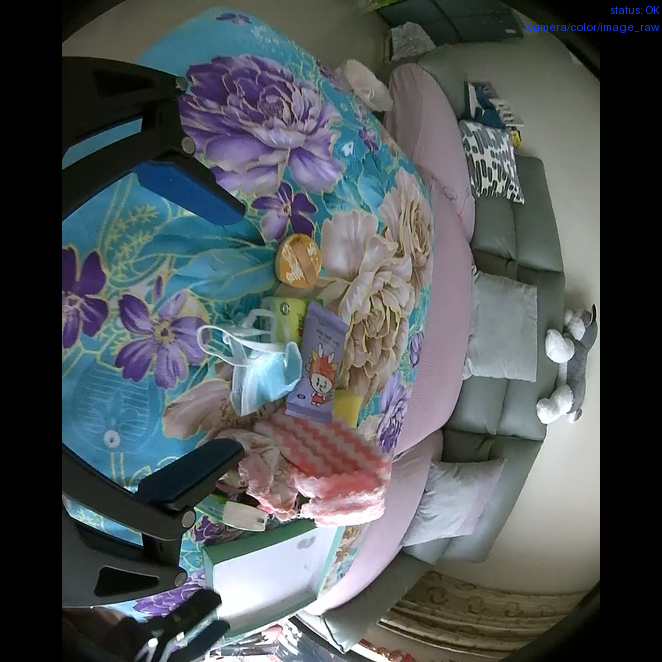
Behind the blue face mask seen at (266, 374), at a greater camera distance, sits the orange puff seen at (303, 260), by 3.6 centimetres.
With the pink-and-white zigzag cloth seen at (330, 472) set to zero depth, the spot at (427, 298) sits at 27.6 centimetres.
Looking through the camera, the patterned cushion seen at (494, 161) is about 71.9 centimetres away.
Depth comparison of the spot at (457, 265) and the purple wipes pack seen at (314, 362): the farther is the spot at (457, 265).
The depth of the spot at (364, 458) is 21.0 centimetres.
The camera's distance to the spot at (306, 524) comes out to 27.8 centimetres.
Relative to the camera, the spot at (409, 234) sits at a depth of 38.7 centimetres.
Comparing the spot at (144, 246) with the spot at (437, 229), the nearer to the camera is the spot at (144, 246).
